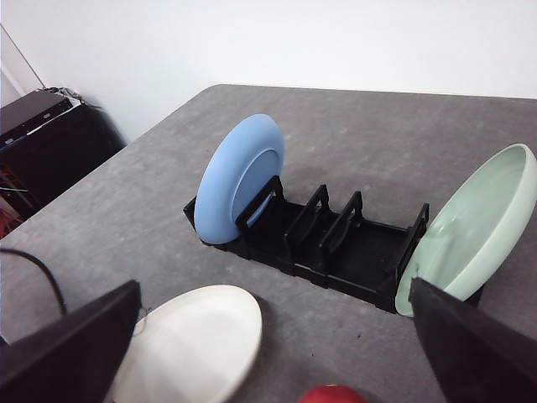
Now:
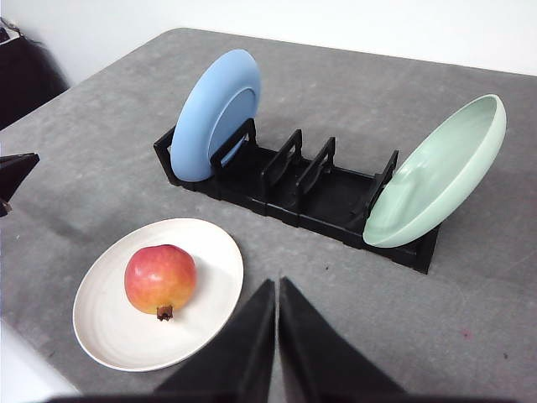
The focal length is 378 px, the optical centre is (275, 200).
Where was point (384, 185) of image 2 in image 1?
[418, 240]
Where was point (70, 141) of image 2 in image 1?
[116, 204]
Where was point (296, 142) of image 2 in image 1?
[321, 198]
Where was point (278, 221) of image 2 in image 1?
[307, 281]
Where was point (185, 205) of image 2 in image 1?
[216, 266]
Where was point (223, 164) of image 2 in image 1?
[249, 224]
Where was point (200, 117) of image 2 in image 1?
[220, 185]
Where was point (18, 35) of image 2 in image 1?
[80, 103]
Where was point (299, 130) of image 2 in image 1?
[323, 185]
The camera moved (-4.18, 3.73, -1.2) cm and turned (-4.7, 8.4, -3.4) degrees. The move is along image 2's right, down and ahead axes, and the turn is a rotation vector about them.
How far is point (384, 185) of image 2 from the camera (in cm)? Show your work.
In image 1: (418, 240)
Lens distortion: small
With the camera's turn undone = (418, 240) rotated by (4.7, -8.4, 3.4) degrees = (355, 214)
Parallax in x = 355 - 384 = -29 px
Pixels from centre = 355 - 275 = 80 px
Depth = (focal length * move right - pixels from centre * move ahead) / parallax = (378 * (-4.18) - 80 * (-1.2)) / (-29) = (-1580.04 - (-96)) / (-29) = -1484.04 / (-29) = 51.2 cm
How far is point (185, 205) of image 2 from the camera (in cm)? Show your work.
In image 1: (216, 266)
Lens distortion: small
With the camera's turn undone = (216, 266) rotated by (4.7, -8.4, 3.4) degrees = (155, 231)
Parallax in x = 155 - 185 = -30 px
Pixels from centre = 155 - 275 = -120 px
Depth = (focal length * move right - pixels from centre * move ahead) / parallax = (378 * (-4.18) - (-120) * (-1.2)) / (-30) = (-1580.04 - 144) / (-30) = -1724.04 / (-30) = 57.5 cm
